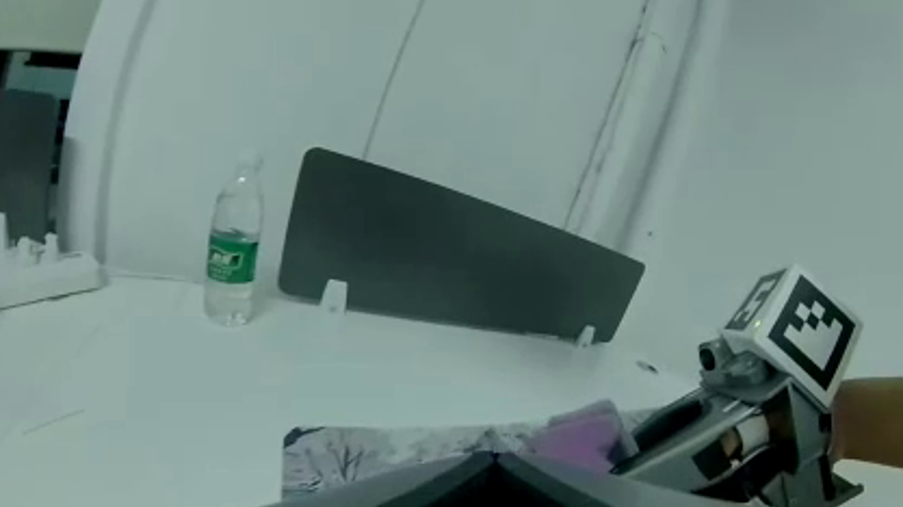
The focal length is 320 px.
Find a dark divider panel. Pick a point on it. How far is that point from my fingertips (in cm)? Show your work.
Where the fingertips would meet: pixel (513, 449), depth ~ 11.0 cm
Dark divider panel: pixel (453, 274), depth ~ 59.6 cm
Forward = object depth - fingertip depth = 59.6 - 11.0 = 48.6 cm
Right of the fingertips ~ -7.7 cm
Down from the fingertips ~ -10.0 cm
Distance = sqrt(forward**2 + right**2 + down**2) = sqrt(48.6**2 + (-7.7)**2 + (-10.0)**2) = 50.2 cm
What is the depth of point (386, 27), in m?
0.48
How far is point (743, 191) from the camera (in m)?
0.76
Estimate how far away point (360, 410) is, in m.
0.34
